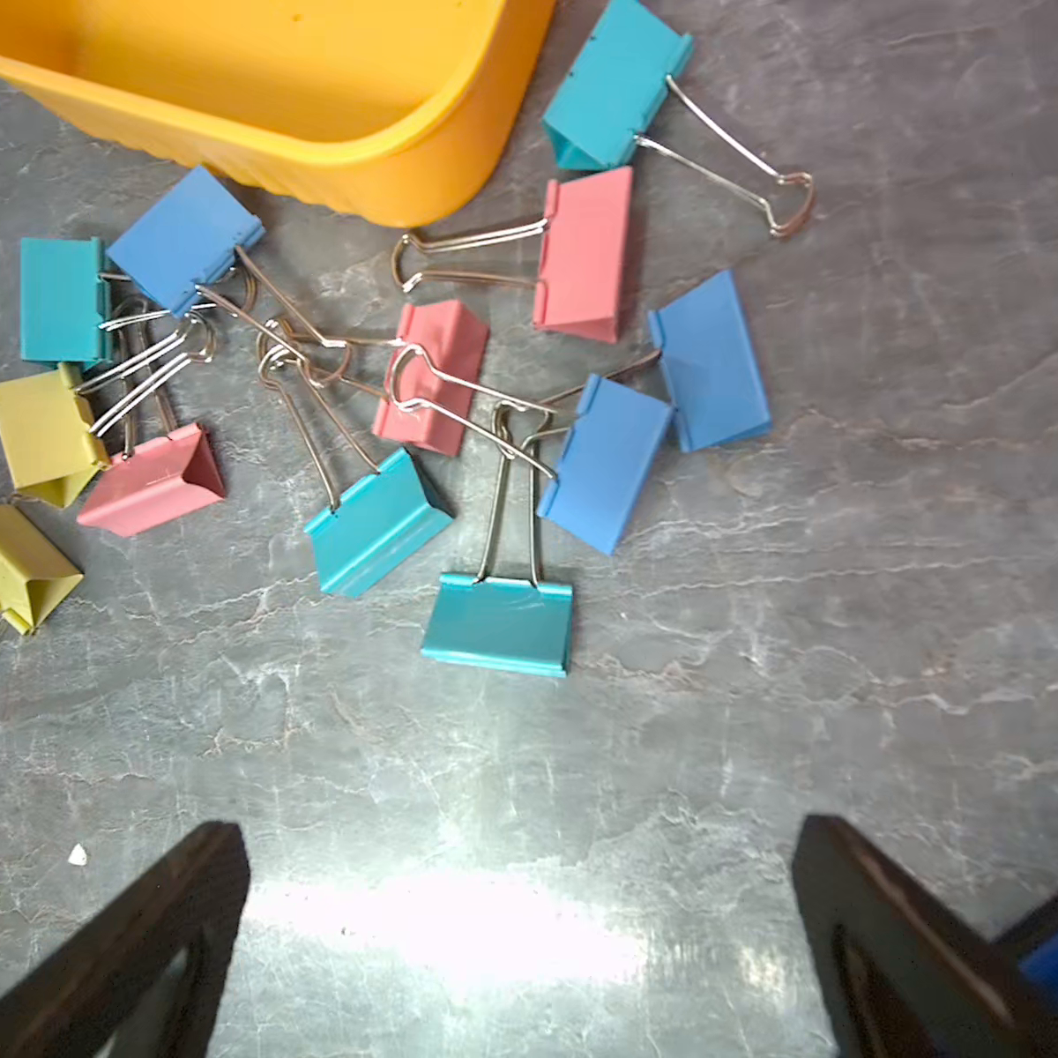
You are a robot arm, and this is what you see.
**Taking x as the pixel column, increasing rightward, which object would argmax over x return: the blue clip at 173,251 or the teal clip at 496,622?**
the teal clip

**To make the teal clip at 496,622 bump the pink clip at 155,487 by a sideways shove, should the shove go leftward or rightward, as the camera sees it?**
leftward

